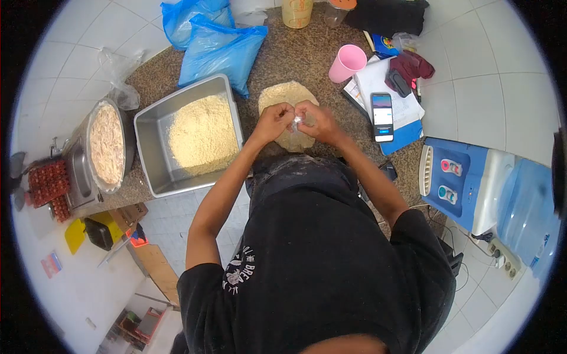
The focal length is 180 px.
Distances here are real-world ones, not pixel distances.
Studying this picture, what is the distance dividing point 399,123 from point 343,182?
1.209ft

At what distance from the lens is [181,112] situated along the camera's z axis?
54.9 centimetres

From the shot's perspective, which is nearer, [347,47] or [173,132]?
[347,47]

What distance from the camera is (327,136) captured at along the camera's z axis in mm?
438

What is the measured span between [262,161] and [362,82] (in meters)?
0.421

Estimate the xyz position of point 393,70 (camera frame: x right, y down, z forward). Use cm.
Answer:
(35.2, -34.5, 46.3)

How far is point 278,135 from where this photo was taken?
1.423ft

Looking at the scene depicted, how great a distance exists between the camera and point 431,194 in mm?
588

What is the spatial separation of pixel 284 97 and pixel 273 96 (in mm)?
32

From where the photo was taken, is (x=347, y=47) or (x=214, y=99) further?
(x=214, y=99)

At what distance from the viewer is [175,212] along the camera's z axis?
1580mm

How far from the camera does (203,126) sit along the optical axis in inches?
21.09

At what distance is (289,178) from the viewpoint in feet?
1.433

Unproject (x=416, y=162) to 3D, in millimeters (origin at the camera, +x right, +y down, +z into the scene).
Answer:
(525, -44, 611)

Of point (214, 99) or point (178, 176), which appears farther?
point (178, 176)

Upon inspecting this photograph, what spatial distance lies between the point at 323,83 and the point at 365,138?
24.0cm

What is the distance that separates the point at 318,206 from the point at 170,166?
59.3cm

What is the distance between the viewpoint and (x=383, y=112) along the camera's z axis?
539 millimetres

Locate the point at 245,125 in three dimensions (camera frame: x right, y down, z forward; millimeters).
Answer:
(-142, -159, 584)

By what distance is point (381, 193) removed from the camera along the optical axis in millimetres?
398

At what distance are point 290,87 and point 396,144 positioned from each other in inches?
16.84
